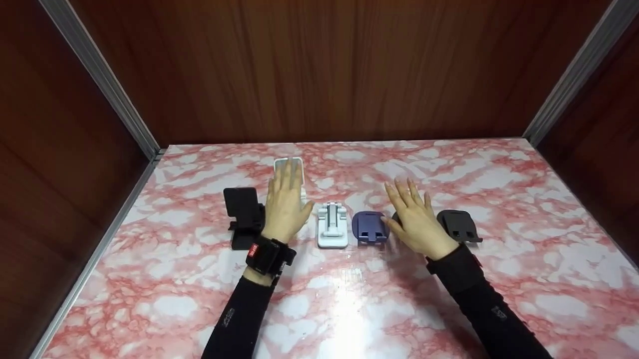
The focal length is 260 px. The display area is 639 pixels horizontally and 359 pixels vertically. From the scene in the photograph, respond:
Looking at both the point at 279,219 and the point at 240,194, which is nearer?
the point at 279,219

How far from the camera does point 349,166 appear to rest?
73.9 cm

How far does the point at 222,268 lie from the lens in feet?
1.81

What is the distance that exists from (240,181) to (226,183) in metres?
0.04

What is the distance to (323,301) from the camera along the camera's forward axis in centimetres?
49.9

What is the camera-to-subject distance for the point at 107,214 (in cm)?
71.4

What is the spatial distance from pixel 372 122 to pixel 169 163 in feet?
2.02

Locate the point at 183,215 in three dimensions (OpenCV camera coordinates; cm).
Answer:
(-32.4, 8.3, 64.9)

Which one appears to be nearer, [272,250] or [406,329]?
[272,250]

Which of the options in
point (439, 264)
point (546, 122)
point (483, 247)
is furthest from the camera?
point (546, 122)

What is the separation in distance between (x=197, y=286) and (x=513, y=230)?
68.7 cm

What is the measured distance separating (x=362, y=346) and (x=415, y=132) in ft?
1.99

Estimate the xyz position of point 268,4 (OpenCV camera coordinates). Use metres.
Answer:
(-0.100, -0.384, 0.570)

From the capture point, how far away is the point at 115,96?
0.69 meters

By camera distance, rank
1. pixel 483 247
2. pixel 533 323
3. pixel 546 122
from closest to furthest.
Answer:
pixel 533 323 → pixel 483 247 → pixel 546 122

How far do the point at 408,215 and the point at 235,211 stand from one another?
0.35 metres

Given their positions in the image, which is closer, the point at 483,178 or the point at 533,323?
the point at 533,323

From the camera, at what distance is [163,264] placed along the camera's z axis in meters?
0.56

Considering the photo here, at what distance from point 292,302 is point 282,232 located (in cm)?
16.2

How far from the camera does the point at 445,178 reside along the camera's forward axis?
2.277 ft

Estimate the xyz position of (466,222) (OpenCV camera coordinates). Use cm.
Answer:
(33.8, 9.0, 58.3)

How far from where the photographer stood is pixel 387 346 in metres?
0.45

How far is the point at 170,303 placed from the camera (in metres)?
0.51
